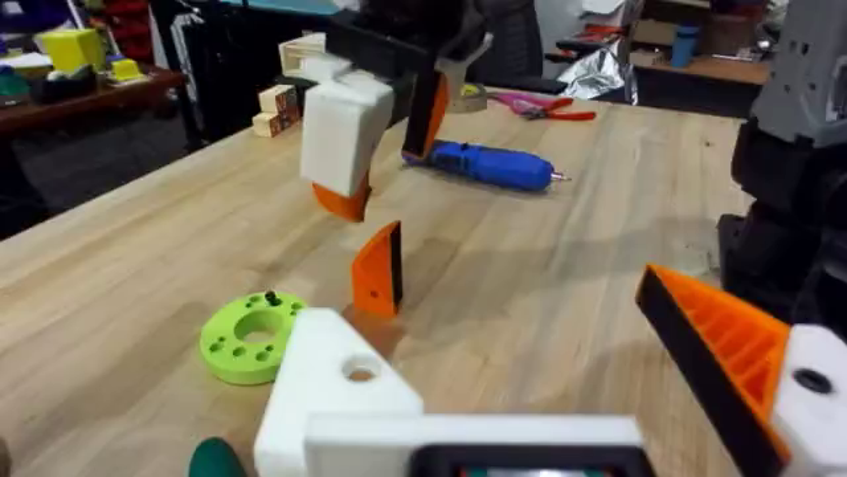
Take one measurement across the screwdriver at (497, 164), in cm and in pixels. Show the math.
Physical size ≈ 4.4 cm
Opposite edges: (494, 184), (500, 149)
Apparent size = √((500 − 494)² + (184 − 149)²) = 36 px
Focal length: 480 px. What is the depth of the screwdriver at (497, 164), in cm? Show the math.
Distance = focal length × physical size ÷ apparent size = 480 × 4.4 ÷ 36 = 58.7 cm
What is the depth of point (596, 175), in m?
0.648
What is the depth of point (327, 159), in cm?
26.0
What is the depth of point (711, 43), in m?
1.785
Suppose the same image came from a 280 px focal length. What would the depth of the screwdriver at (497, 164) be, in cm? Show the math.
Distance = focal length × physical size ÷ apparent size = 280 × 4.4 ÷ 36 = 34.2 cm
